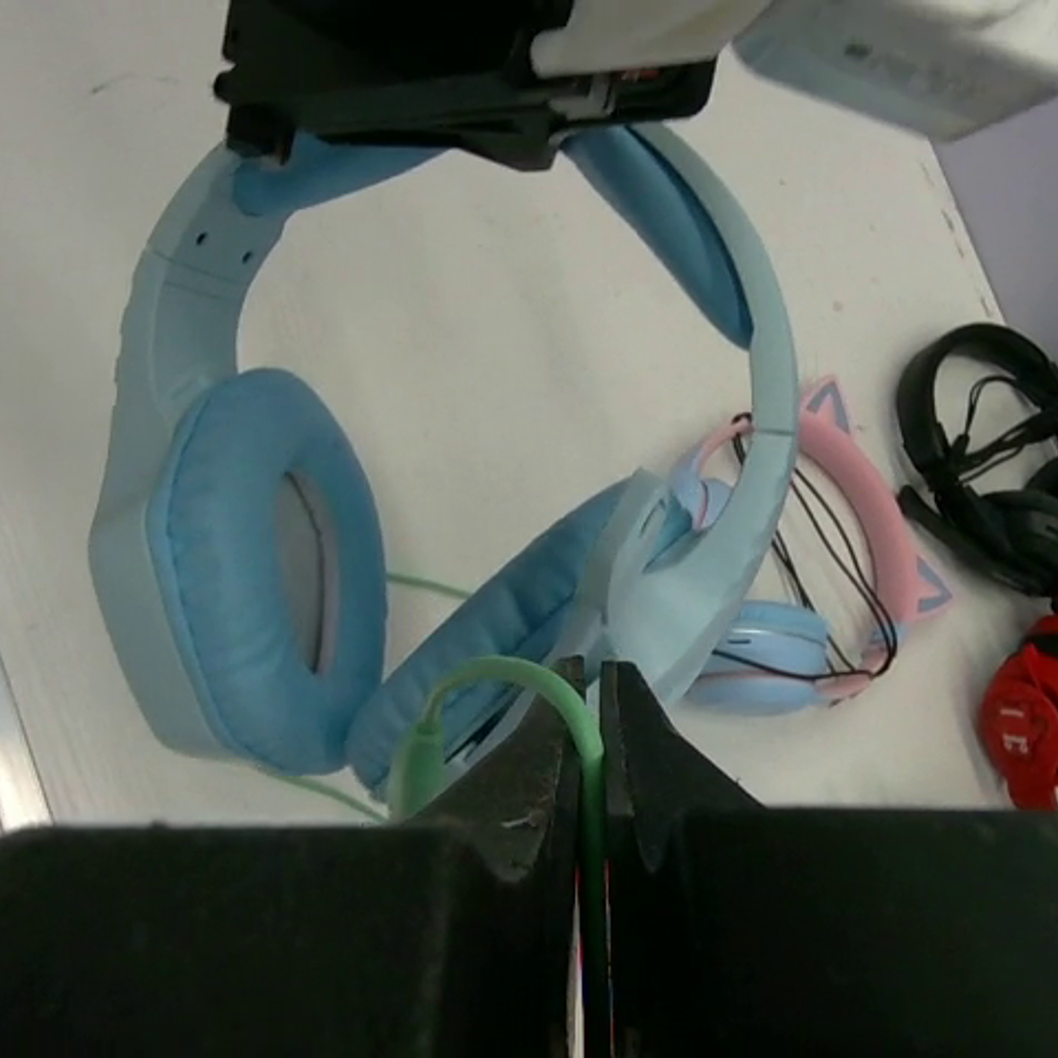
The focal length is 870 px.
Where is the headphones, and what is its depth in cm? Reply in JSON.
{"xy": [1052, 726], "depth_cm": 52.0}
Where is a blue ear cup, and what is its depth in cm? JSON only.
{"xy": [258, 428], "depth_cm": 23.1}
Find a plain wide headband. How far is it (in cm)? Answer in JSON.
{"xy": [660, 618], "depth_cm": 20.9}
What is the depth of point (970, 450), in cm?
61.7
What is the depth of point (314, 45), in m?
0.15
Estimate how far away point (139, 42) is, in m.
0.46
